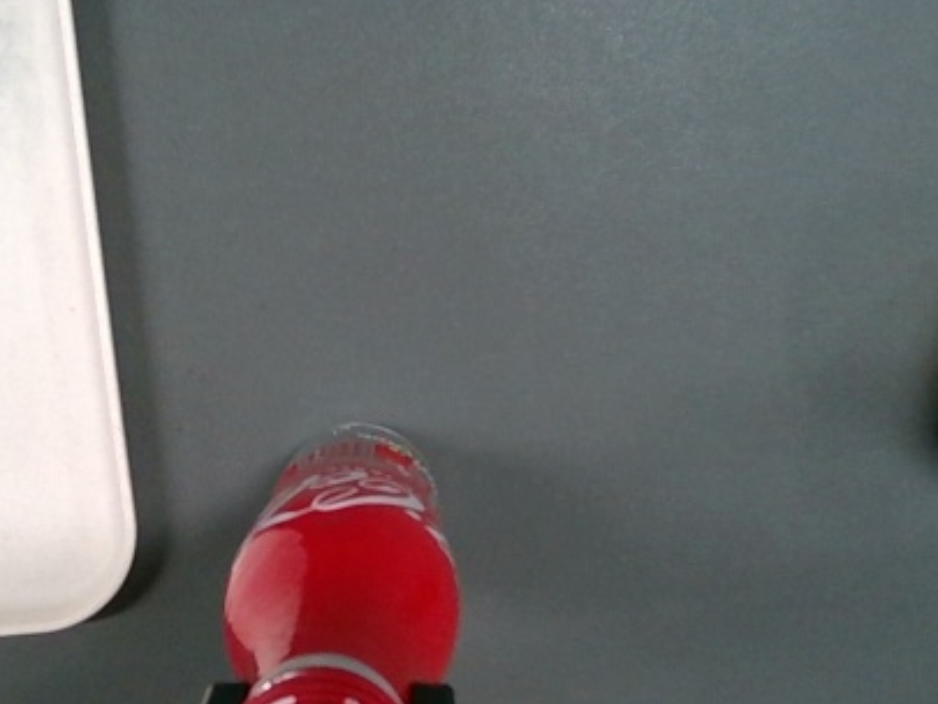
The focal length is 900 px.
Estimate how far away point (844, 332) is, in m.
0.297
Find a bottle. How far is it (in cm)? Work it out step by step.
Pixel: (341, 596)
Endpoints: (230, 658), (448, 666)
Span in pixels = √((448 − 230)² + (666 − 658)²) = 218 px
Physical span ≈ 4.2 cm
Distance from the camera = focal length × physical span ÷ span in pixels = 900 × 4.2 ÷ 218 = 17.3 cm
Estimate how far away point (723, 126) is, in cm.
28.5
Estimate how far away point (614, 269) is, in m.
0.290
